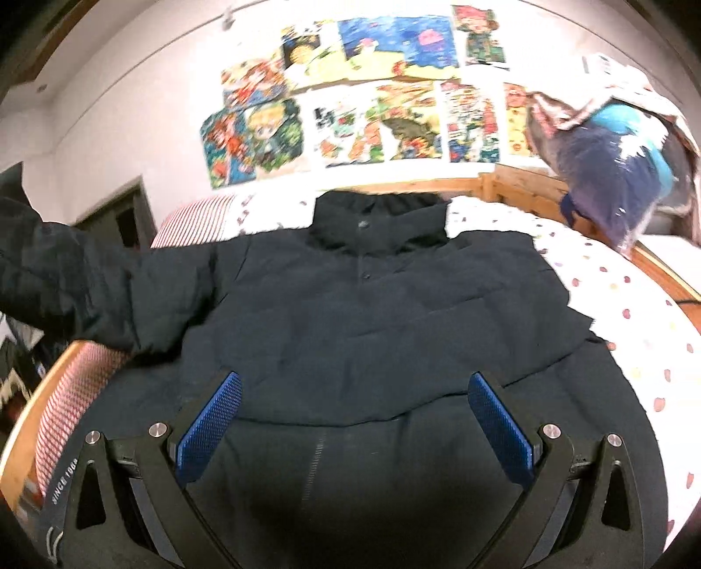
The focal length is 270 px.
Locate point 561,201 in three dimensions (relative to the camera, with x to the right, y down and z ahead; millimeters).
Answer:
(504, -229, 478)

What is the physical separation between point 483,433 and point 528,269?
0.255 metres

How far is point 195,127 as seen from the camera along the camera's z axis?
3.125ft

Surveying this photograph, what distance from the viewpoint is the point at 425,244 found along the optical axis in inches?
17.09

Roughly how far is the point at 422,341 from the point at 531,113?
28.22 inches

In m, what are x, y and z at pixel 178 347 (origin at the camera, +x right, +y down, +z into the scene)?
(-0.198, 0.058, 0.258)

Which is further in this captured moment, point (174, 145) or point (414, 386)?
point (174, 145)

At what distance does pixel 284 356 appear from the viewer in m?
0.240

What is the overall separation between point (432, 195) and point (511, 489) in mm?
447

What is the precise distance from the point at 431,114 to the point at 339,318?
107.2 centimetres

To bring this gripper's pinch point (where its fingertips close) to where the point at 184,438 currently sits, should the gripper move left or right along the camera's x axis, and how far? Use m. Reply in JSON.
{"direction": "left", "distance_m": 0.052}

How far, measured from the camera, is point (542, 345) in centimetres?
21.7

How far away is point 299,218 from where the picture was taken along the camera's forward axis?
543 millimetres

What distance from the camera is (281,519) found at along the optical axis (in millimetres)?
118

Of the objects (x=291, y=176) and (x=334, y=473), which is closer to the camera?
(x=334, y=473)

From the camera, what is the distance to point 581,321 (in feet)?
0.718

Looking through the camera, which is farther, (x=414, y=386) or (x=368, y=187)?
(x=368, y=187)

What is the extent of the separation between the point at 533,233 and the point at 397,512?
1.739ft

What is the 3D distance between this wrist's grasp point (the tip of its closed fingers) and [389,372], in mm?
106

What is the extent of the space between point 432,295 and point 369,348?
100 millimetres

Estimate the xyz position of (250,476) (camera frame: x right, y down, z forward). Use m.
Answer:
(-0.070, 0.123, 0.145)

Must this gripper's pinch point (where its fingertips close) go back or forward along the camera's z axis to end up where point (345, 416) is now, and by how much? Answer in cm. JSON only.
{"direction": "forward", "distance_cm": 6.6}

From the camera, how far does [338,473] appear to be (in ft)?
0.494

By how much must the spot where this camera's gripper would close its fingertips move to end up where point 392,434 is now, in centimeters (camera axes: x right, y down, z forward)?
(2.8, 6.5, 5.0)

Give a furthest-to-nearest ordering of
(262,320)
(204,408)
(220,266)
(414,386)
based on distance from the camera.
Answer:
(220,266), (262,320), (414,386), (204,408)

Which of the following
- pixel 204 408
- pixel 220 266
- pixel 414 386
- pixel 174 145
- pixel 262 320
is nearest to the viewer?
pixel 204 408

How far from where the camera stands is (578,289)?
0.940ft
